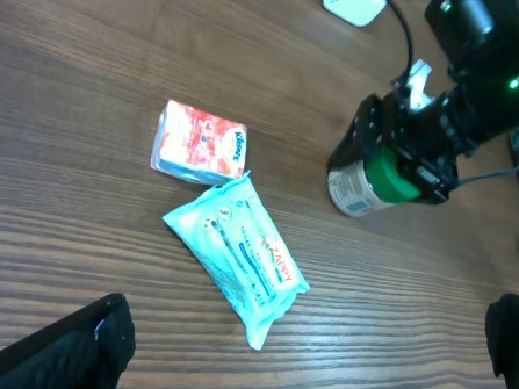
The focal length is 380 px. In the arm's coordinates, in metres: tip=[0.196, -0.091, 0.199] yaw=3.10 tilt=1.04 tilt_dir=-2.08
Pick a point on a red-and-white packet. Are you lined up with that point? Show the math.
Red-and-white packet: pixel (200, 146)
Going straight down, the gripper lands at: (116, 332)
Gap right in the picture ≈ 0.028 m
Gap up in the picture ≈ 0.140 m
Picture right, in the arm's axes = (cos(yaw), sin(yaw)) = (cos(3.10), sin(3.10)) = (-0.999, 0.042)
Picture up, in the arm's axes = (-sin(yaw), cos(yaw)) = (-0.042, -0.999)
Move = gap right × picture right + gap up × picture up = 0.028 × (-0.999, 0.042) + 0.140 × (-0.042, -0.999) = (-0.034, -0.139) m
Target = tip + move = (0.196, -0.091) + (-0.034, -0.139) = (0.162, -0.230) m
Distance to move = √((-0.034)² + (-0.139)²) = 0.143 m
Lined up (within 0.02 m)? 0.143 ≥ 0.02, so no
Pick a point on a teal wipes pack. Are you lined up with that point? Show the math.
Teal wipes pack: pixel (223, 225)
Going straight down, the gripper lands at: (116, 332)
Gap right in the picture ≈ 0.055 m
Gap up in the picture ≈ 0.078 m
Picture right, in the arm's axes = (cos(yaw), sin(yaw)) = (cos(3.10), sin(3.10)) = (-0.999, 0.042)
Picture up, in the arm's axes = (-sin(yaw), cos(yaw)) = (-0.042, -0.999)
Move = gap right × picture right + gap up × picture up = 0.055 × (-0.999, 0.042) + 0.078 × (-0.042, -0.999) = (-0.058, -0.076) m
Target = tip + move = (0.196, -0.091) + (-0.058, -0.076) = (0.138, -0.167) m
Distance to move = √((-0.058)² + (-0.076)²) = 0.096 m
Lined up (within 0.02 m)? 0.096 ≥ 0.02, so no
